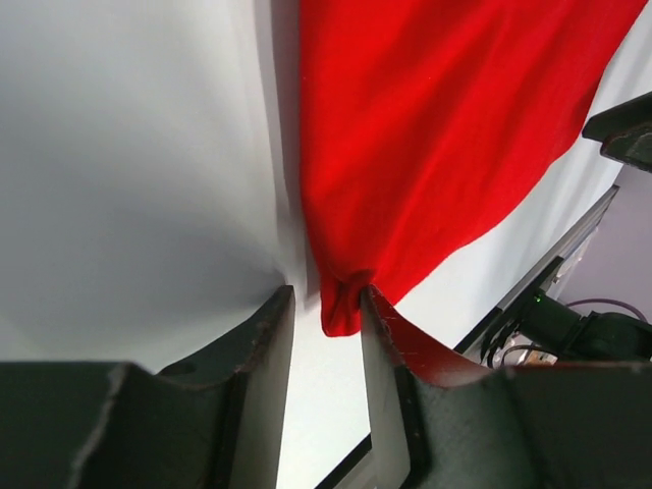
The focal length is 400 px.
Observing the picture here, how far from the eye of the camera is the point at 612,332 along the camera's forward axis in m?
0.459

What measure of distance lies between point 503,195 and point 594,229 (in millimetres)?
591

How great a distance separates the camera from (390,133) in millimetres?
137

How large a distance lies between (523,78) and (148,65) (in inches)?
7.03

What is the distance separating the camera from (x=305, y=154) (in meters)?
0.118

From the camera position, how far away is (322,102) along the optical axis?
11.0 cm

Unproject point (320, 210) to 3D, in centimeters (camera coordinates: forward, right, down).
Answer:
(13.2, -0.3, -1.2)

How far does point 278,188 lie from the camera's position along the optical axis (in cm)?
12.1

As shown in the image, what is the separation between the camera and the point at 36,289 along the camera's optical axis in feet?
0.278

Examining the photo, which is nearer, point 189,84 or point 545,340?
point 189,84

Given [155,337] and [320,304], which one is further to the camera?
[320,304]

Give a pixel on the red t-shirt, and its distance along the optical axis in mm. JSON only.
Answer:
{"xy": [429, 131], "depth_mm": 153}

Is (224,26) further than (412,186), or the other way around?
(412,186)

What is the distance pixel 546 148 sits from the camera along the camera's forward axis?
10.06 inches

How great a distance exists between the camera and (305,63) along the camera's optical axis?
10.2cm

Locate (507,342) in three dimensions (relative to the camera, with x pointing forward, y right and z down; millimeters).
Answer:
(511, 230, 123)

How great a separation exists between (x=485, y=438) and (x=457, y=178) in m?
0.167

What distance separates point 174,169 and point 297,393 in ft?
0.470
